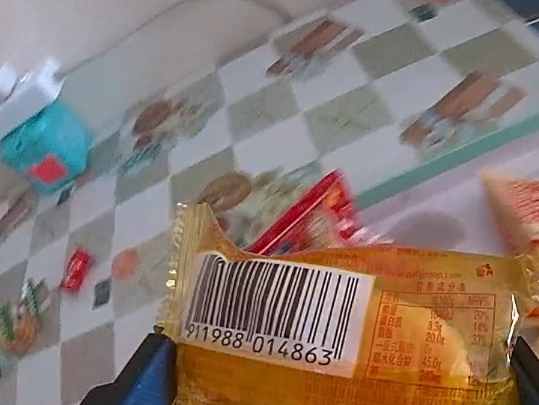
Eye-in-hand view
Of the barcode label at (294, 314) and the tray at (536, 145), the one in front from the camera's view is the barcode label.
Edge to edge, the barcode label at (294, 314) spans 2.3 cm.
